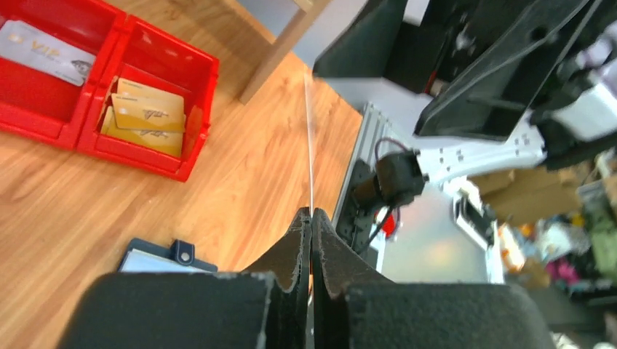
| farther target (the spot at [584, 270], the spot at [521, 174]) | spot at [584, 270] |
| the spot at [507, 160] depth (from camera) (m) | 0.485 |
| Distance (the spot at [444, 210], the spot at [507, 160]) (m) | 0.366 |
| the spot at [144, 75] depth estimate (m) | 0.448 |
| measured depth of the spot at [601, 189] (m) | 3.072 |
